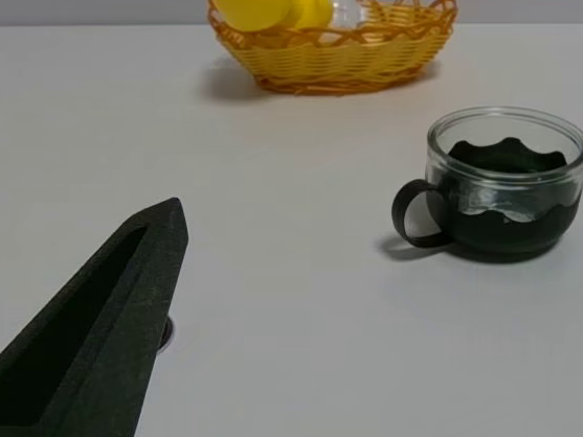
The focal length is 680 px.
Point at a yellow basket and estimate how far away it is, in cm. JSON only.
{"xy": [310, 60], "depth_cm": 47.4}
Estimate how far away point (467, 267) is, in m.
0.329
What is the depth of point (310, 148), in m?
0.434
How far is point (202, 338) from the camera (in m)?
0.291
